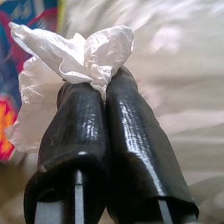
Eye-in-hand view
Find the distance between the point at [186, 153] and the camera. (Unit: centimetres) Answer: 15.0
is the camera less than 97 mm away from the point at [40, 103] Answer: Nope
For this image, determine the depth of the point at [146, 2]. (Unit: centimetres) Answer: 21.4
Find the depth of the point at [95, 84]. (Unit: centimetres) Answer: 7.8
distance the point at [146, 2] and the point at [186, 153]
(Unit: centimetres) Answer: 13.9
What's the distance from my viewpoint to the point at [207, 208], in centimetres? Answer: 14.0
